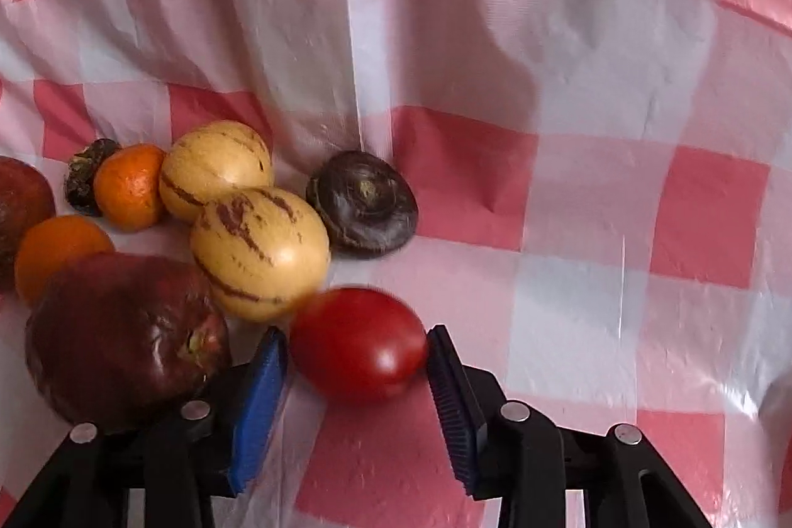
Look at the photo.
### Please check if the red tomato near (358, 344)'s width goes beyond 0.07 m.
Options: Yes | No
No

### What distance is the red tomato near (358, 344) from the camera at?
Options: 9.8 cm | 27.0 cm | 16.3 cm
9.8 cm

